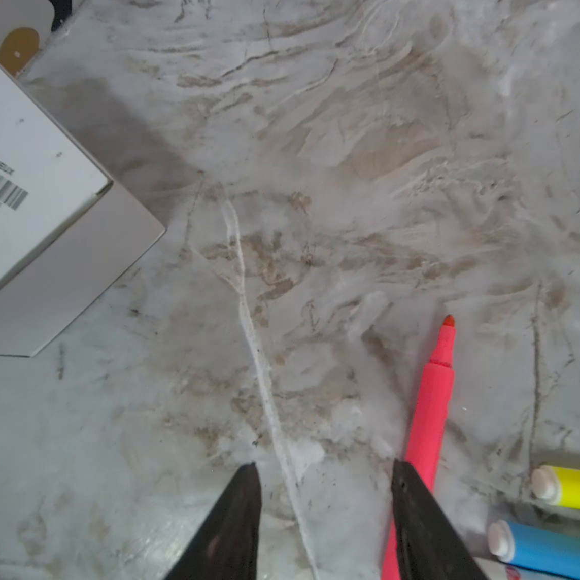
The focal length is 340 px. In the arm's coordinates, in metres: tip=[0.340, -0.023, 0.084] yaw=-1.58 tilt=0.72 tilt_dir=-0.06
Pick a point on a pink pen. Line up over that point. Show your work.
Pink pen: pixel (424, 441)
Where the gripper would land: (324, 437)
Offset right in the picture ≈ 0.047 m
Offset up in the picture ≈ -0.001 m
Picture right, in the arm's axes = (cos(yaw), sin(yaw)) = (cos(-1.58), sin(-1.58)) = (-0.009, -1.000)
Picture up, in the arm's axes = (-sin(yaw), cos(yaw)) = (1.000, -0.009)
Move = offset right × picture right + offset up × picture up = 0.047 × (-0.009, -1.000) + (-0.001) × (1.000, -0.009) = (-0.001, -0.047) m
New position = tip + move = (0.340, -0.023) + (-0.001, -0.047) = (0.339, -0.070) m
Distance to move = √((-0.001)² + (-0.047)²) = 0.047 m
Lined up already (within 0.02 m)? 0.047 ≥ 0.02, so no
